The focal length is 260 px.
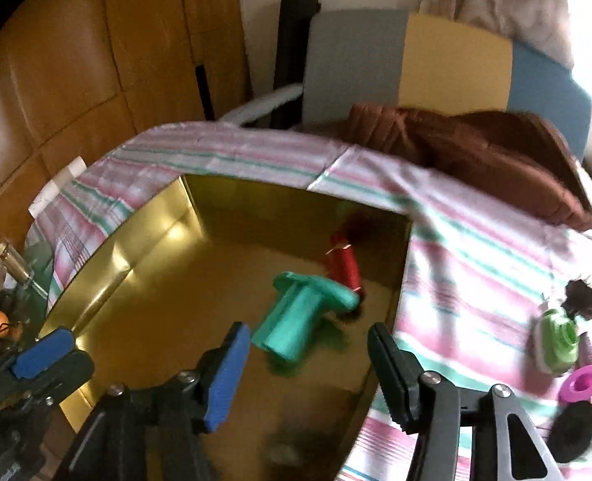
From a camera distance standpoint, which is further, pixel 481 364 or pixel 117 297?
pixel 117 297

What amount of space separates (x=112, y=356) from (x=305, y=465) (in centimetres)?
19.7

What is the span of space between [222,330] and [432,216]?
25.2 centimetres

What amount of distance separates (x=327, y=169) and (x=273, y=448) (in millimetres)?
332

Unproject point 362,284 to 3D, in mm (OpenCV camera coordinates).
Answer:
(58, 38, 216)

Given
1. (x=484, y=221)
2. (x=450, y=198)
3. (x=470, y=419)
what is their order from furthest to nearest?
(x=450, y=198)
(x=484, y=221)
(x=470, y=419)

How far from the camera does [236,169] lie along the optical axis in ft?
1.269

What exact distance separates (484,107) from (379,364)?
0.900 metres

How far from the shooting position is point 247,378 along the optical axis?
16.8 cm

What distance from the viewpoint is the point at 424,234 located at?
0.249m

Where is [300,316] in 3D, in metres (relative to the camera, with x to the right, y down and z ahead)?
(0.003, 0.050, 0.164)

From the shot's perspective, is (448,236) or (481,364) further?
(448,236)

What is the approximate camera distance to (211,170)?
1.308 feet

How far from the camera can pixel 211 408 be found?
64 mm

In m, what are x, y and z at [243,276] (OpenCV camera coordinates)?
(-0.049, 0.034, 0.234)

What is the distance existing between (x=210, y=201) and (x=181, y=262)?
0.088 meters

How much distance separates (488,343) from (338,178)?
26.9cm

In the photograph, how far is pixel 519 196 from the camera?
0.274 meters

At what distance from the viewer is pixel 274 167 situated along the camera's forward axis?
37.7cm

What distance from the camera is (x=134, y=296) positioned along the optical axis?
228 millimetres

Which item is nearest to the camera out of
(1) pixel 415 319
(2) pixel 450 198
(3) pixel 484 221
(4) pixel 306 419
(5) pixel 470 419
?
(5) pixel 470 419

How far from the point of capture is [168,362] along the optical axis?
0.581ft

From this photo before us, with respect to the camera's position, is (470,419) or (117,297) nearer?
(470,419)
